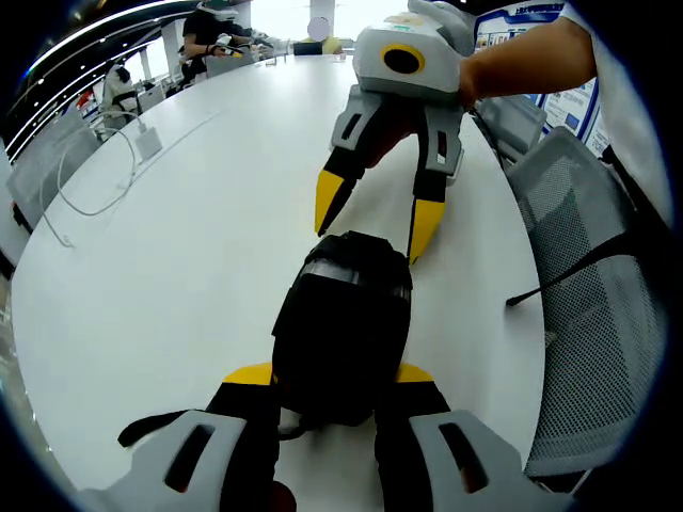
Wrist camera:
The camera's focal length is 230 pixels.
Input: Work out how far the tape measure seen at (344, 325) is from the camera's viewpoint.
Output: ~66 mm.
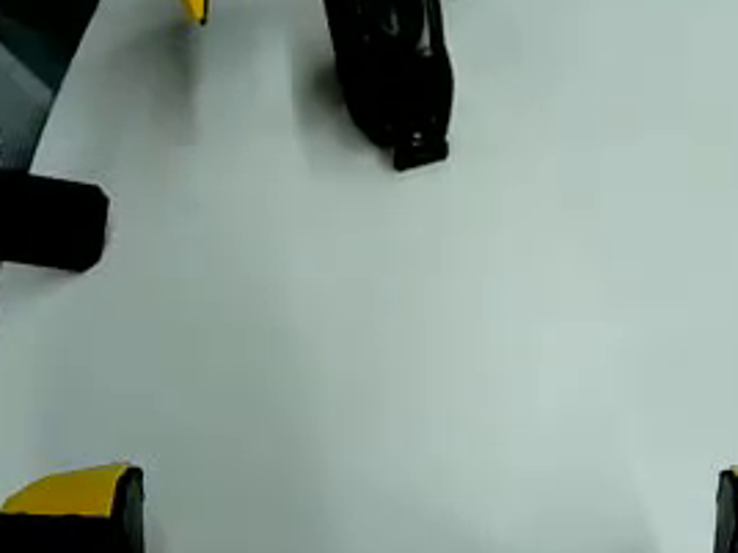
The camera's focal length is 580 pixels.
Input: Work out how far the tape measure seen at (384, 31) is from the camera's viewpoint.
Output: ~212 mm.
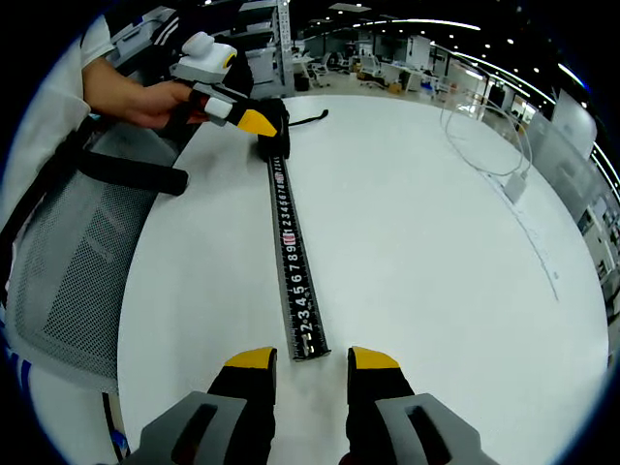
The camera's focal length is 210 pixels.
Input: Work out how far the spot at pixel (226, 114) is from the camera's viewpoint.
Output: ~180 mm.
